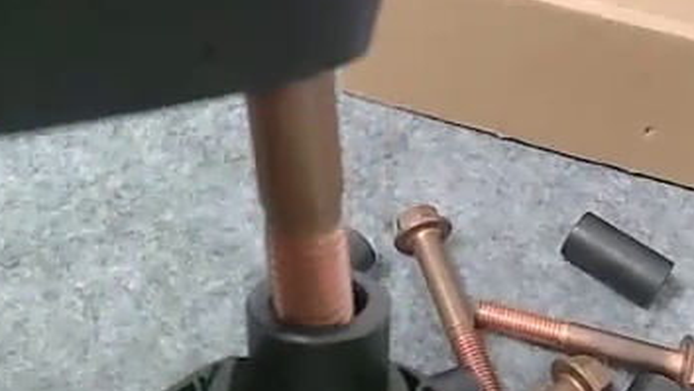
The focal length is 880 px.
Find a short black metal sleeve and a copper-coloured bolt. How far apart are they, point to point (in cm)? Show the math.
Short black metal sleeve: at (596, 248), depth ≈ 29.9 cm
Copper-coloured bolt: at (689, 362), depth ≈ 27.2 cm
Offset in the image plane ≈ 4.0 cm
Depth offset = 29.9 - 27.2 = 2.7 cm
Distance = sqrt(offset in the image plane^2 + depth offset^2) = sqrt(4.0^2 + 2.7^2) = 4.8 cm
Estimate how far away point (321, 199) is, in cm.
10.9
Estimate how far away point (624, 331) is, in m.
0.297
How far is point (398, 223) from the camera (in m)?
0.305
